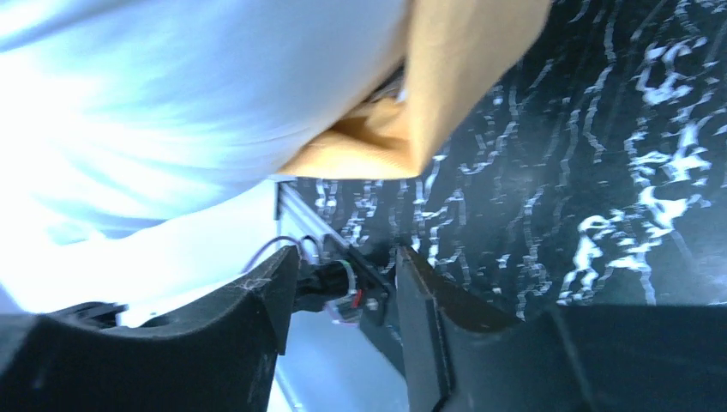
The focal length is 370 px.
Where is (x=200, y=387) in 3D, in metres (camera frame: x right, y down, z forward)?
(-0.026, 0.028, 0.058)

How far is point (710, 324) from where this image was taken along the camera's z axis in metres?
0.033

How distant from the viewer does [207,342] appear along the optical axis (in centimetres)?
6.0

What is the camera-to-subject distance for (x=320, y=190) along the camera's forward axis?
2.303 ft

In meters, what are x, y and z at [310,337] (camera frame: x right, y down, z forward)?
(-0.117, 0.280, 0.813)

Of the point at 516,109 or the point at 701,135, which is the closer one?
the point at 701,135

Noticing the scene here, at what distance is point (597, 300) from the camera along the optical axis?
12.38 inches

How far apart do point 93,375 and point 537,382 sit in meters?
0.046

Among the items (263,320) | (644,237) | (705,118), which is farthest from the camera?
(644,237)

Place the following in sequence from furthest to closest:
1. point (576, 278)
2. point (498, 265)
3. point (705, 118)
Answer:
point (498, 265) > point (576, 278) > point (705, 118)

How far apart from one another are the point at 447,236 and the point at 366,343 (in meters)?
0.281

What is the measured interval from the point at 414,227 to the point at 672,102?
0.297m

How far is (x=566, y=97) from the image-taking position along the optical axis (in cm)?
31.7

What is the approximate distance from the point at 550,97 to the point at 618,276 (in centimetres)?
16.2

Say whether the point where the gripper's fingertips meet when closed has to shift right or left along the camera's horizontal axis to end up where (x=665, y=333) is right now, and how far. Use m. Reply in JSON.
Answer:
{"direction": "right", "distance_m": 0.035}

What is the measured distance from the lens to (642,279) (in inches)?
11.24

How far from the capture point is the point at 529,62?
0.341 metres

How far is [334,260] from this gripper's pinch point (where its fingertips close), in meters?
0.494

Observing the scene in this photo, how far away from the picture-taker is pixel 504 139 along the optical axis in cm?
37.1

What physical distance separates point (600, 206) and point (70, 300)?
34.20 inches

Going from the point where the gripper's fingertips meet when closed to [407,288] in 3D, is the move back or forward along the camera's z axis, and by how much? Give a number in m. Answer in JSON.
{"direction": "back", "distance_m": 0.044}

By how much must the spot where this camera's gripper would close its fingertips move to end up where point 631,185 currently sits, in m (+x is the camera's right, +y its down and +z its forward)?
(0.215, -0.036, 0.136)

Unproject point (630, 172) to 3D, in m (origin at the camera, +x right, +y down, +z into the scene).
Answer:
(0.206, -0.028, 0.284)

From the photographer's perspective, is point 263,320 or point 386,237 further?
point 386,237

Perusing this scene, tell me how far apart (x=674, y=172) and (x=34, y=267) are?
897 mm

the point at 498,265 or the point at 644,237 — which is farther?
the point at 498,265

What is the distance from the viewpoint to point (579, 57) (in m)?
0.305
